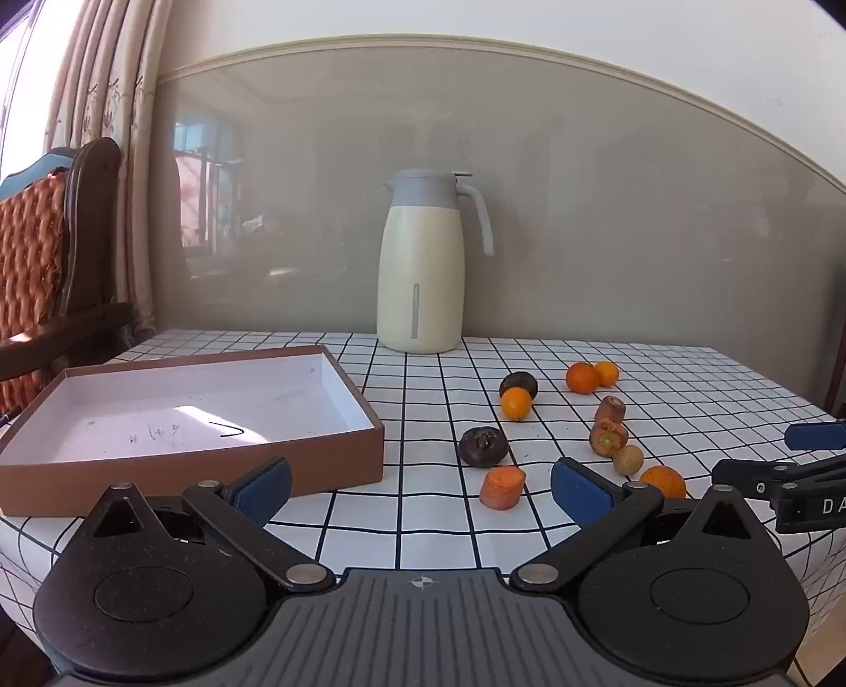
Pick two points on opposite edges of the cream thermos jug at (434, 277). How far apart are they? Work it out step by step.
Real span ≈ 26.9 cm
Endpoints: (430, 353), (441, 171)
Span in pixels = sqrt((441 - 430)^2 + (353 - 171)^2) = 182 px
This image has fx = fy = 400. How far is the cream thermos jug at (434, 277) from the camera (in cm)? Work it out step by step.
Depth = focal length * real span / span in pixels = 400 * 26.9 / 182 = 59.1 cm
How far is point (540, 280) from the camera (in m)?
0.689
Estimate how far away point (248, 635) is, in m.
0.044
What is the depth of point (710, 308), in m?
0.703
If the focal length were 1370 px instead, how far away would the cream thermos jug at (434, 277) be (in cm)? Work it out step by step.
Depth = focal length * real span / span in pixels = 1370 * 26.9 / 182 = 202.5 cm
